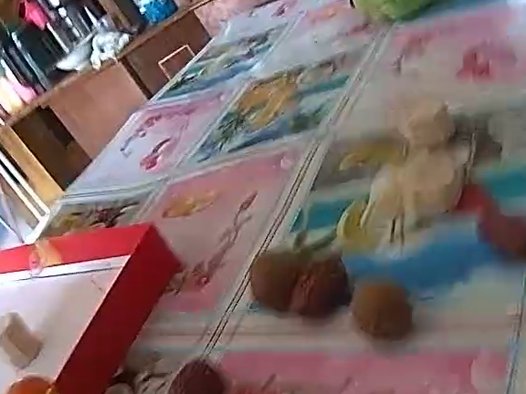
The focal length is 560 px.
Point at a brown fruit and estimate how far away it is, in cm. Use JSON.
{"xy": [379, 303], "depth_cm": 18.7}
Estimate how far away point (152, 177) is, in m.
0.428
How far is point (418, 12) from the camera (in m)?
0.423
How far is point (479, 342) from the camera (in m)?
0.176
